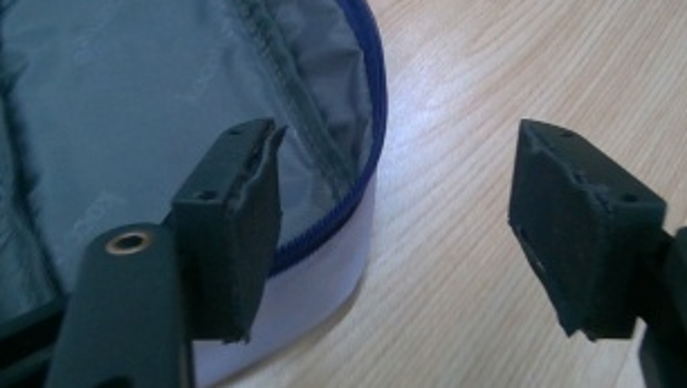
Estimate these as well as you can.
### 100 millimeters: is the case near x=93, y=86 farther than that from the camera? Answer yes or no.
Yes.

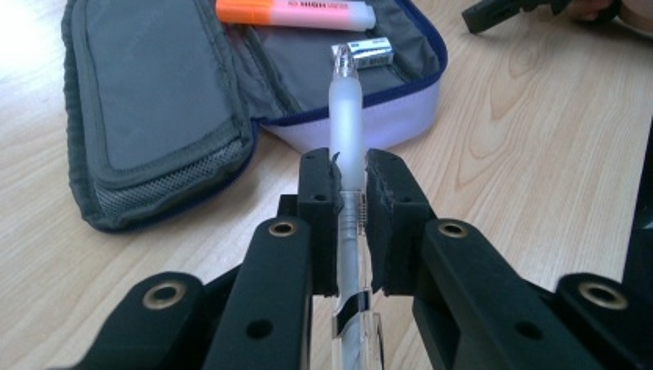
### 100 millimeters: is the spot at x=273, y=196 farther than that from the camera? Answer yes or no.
Yes.

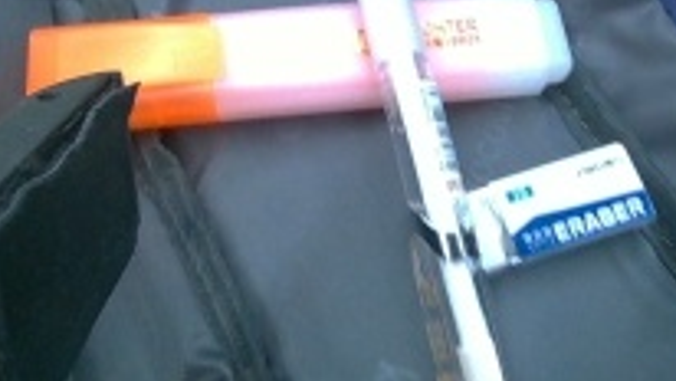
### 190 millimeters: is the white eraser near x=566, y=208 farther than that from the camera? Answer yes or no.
No.

